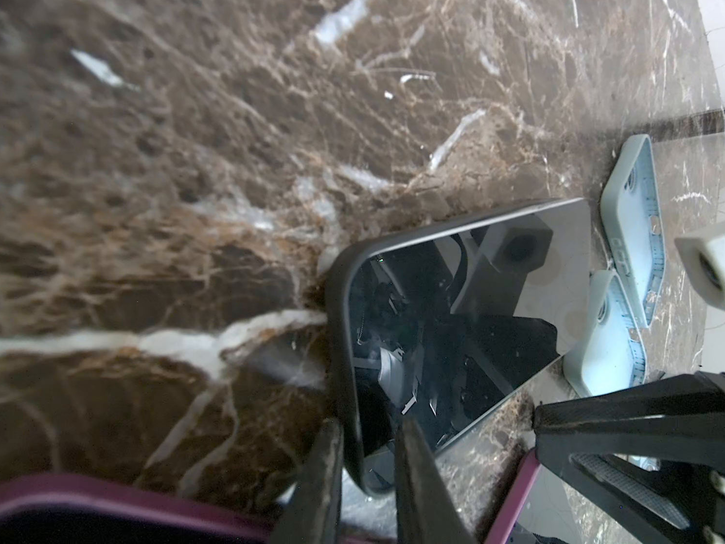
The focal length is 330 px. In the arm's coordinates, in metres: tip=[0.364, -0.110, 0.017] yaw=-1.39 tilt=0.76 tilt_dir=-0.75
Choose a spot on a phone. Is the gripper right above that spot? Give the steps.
Phone: at (457, 299)
Spot straight below the gripper: (365, 441)
Error right in the image ≈ 0.036 m
Error up in the image ≈ 0.034 m
Image right, in the arm's axes = (cos(yaw), sin(yaw)) = (cos(-1.39), sin(-1.39)) = (0.180, -0.984)
Image up, in the arm's axes = (-sin(yaw), cos(yaw)) = (0.984, 0.180)
Move = error right · image right + error up · image up = 0.036 · (0.180, -0.984) + 0.034 · (0.984, 0.180) = (0.040, -0.029) m
Target = tip + move = (0.364, -0.110) + (0.040, -0.029) = (0.404, -0.139) m
Distance to move = √(0.040² + (-0.029)²) = 0.049 m
Lined up (within 0.02 m)? 0.049 ≥ 0.02, so no
